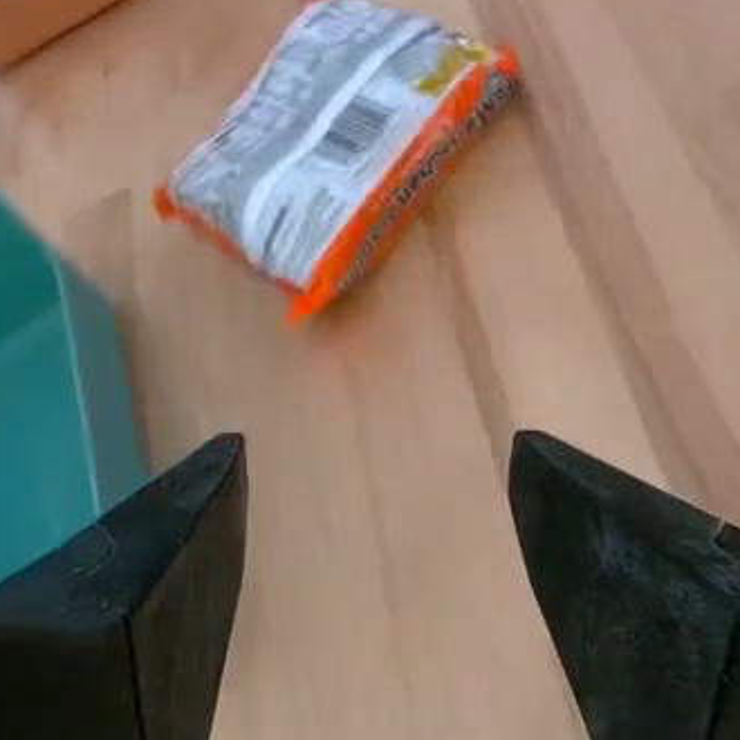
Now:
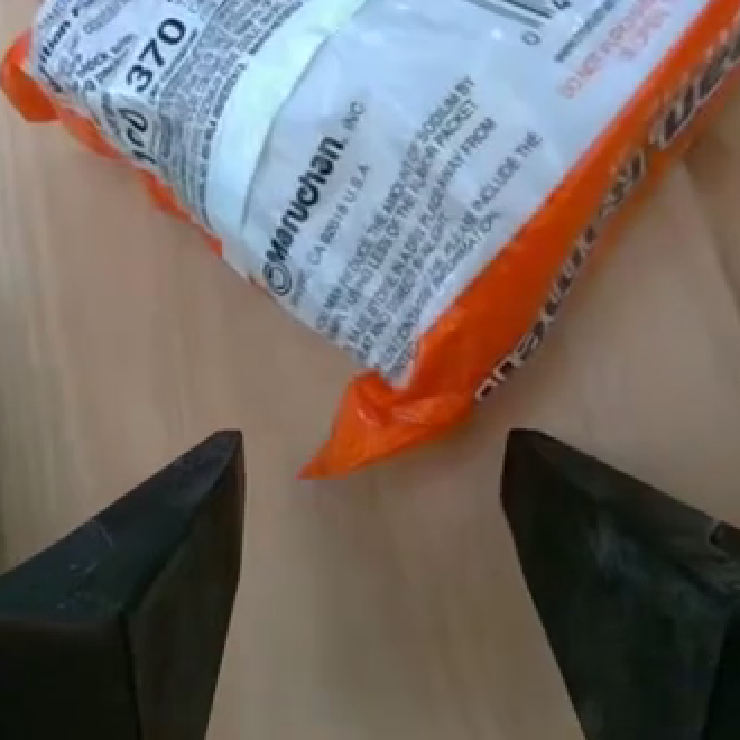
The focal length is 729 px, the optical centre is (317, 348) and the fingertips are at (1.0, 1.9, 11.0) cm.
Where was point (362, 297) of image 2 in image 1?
[296, 258]
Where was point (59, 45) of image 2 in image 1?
[183, 184]
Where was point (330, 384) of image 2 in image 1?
[287, 293]
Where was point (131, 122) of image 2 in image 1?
[214, 208]
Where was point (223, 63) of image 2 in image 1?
[248, 184]
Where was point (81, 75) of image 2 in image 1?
[192, 194]
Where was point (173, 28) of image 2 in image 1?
[231, 173]
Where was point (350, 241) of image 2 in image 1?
[291, 241]
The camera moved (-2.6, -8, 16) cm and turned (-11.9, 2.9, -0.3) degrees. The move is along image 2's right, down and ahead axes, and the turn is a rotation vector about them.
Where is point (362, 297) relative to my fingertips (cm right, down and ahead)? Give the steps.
Match in image 1: (296, 258)
Lens distortion: small
Without the rotation = (296, 258) rotated by (11.9, -2.9, 0.3) degrees = (258, 97)
Parallax in y = 97 - 297 = -200 px
Pixels from centre = 97 - 348 = -251 px
Depth = (focal length × move down - pixels from centre × move ahead) / parallax = (729 × (-8) - (-251) × 16) / (-200) = (-5832 - (-4016)) / (-200) = -1816 / (-200) = 9.1 cm
Right of the camera = (x - centre x) × depth / focal length = (362 - 317) × 9.1 / 729 = 0.6 cm
Down from the camera = (y - centre y) × depth / focal length = (297 - 348) × 9.1 / 729 = -0.6 cm
From the fingertips = (right, down, depth) - fingertips = (0.6, -0.6, 9.1) - (1.0, 1.9, 11.0) = (-0.4, -2.5, -1.9) cm
Between the fingers? no
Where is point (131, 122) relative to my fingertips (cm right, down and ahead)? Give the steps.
Match in image 1: (214, 208)
Lens distortion: small
Without the rotation = (214, 208) rotated by (11.9, -2.9, 0.3) degrees = (169, 39)
Parallax in y = 39 - 122 = -83 px
Pixels from centre = 39 - 348 = -309 px
Depth = (focal length × move down - pixels from centre × move ahead) / parallax = (729 × (-8) - (-309) × 16) / (-83) = (-5832 - (-4944)) / (-83) = -888 / (-83) = 10.7 cm
Right of the camera = (x - centre x) × depth / focal length = (131 - 317) × 10.7 / 729 = -2.7 cm
Down from the camera = (y - centre y) × depth / focal length = (122 - 348) × 10.7 / 729 = -3.3 cm
From the fingertips = (right, down, depth) - fingertips = (-2.7, -3.3, 10.7) - (1.0, 1.9, 11.0) = (-3.7, -5.2, -0.3) cm
Between the fingers? no
